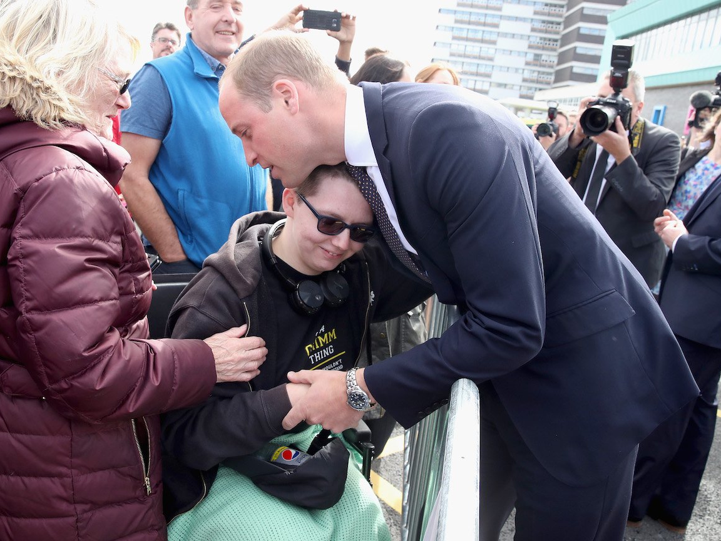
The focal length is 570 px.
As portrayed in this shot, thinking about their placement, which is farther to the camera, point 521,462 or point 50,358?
point 521,462

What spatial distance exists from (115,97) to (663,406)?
1.84 metres

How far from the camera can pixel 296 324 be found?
2009 millimetres

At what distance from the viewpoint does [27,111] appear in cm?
136

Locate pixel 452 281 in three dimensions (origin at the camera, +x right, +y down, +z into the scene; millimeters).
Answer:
(258, 31, 1589)

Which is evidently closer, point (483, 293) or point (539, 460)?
point (483, 293)

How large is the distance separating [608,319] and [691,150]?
4.12 metres

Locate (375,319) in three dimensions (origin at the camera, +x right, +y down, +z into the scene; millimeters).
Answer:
(58, 196, 2266)

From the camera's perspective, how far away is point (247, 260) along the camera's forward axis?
193 cm

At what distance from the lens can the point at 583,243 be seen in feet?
5.07

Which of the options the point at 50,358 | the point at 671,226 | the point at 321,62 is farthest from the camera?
the point at 671,226

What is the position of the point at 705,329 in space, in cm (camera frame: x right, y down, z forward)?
(172, 29, 286)

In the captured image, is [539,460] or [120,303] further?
[539,460]

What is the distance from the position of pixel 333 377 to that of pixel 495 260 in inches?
24.6

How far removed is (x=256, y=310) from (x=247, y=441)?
420 mm

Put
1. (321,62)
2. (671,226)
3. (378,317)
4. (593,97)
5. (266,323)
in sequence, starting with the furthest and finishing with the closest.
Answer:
(593,97) → (671,226) → (378,317) → (266,323) → (321,62)

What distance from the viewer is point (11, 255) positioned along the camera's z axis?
1237 millimetres

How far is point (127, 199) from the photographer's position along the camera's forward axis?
288 centimetres

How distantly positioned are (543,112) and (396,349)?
4125 cm

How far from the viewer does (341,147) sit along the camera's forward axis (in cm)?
162

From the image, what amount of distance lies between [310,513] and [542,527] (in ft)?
2.43

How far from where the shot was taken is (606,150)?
3.70m

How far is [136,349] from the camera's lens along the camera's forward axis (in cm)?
144
